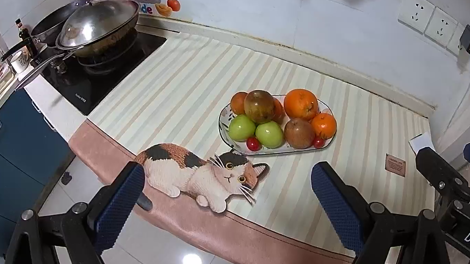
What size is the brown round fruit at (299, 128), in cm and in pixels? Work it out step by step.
True size ~ 6.2 cm
Opposite edges: (299, 118), (299, 149)
Size in the image = 149 - 118 = 31 px
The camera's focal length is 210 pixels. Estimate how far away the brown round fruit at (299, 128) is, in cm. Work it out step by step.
Distance = focal length * true size / size in the image = 210 * 6.2 / 31 = 42.0 cm
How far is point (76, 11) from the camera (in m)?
0.534
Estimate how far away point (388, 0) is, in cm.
35.8
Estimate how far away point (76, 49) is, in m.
0.499
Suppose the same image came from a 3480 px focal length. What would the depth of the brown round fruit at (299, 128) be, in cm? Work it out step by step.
Distance = focal length * true size / size in the image = 3480 * 6.2 / 31 = 696.0 cm
